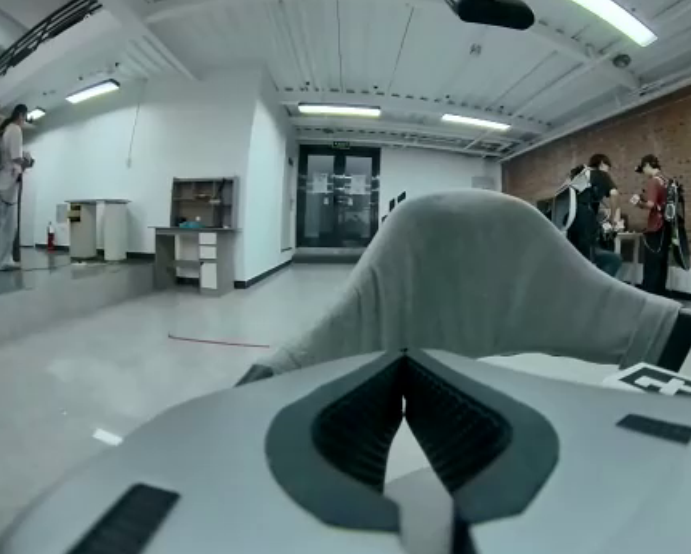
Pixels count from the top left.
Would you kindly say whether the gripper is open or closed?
The gripper looks closed, with its finger tips meeting.

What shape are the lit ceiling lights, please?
Long and rectangular.

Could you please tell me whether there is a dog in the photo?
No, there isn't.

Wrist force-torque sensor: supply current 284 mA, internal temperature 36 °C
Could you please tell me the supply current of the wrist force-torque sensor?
284 mA.

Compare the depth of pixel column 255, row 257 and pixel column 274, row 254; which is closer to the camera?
pixel column 255, row 257

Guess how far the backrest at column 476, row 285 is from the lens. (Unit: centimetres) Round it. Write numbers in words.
thirty-two centimetres

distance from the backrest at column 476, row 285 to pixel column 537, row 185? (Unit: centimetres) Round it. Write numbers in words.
five hundred five centimetres

